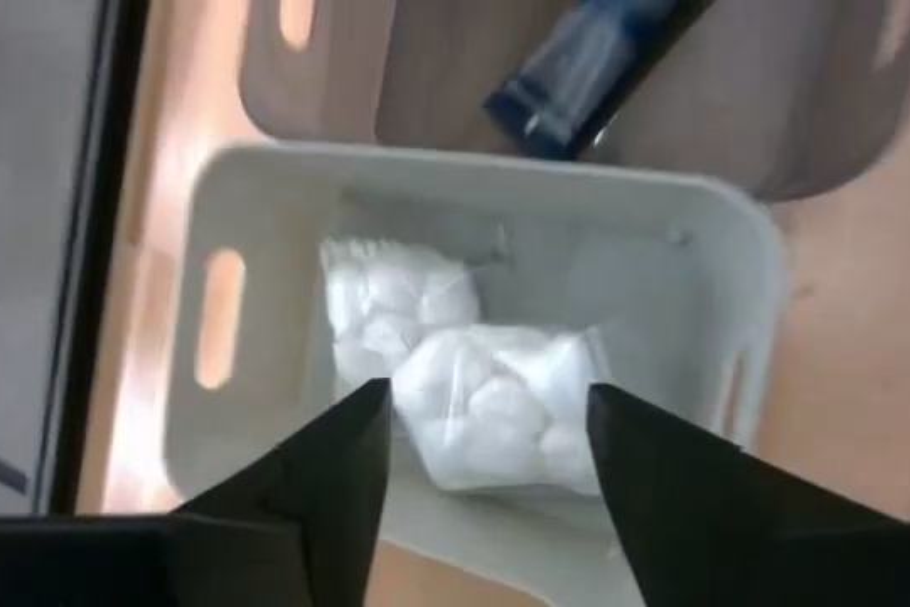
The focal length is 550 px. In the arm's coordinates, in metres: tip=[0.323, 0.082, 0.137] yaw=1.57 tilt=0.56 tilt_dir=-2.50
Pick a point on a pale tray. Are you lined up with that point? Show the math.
Pale tray: pixel (235, 220)
Going straight down, the gripper lands at: (565, 382)
Gap right in the picture ≈ -0.120 m
Gap up in the picture ≈ 0.063 m
Picture right, in the arm's axes = (cos(yaw), sin(yaw)) = (cos(1.57), sin(1.57)) = (0.001, 1.000)
Picture up, in the arm's axes = (-sin(yaw), cos(yaw)) = (-1.000, 0.001)
Move = gap right × picture right + gap up × picture up = -0.120 × (0.001, 1.000) + 0.063 × (-1.000, 0.001) = (-0.063, -0.120) m
New position = tip + move = (0.323, 0.082) + (-0.063, -0.120) = (0.260, -0.038) m
Distance to move = √((-0.063)² + (-0.120)²) = 0.136 m
Lined up (within 0.02 m)? 0.136 ≥ 0.02, so no
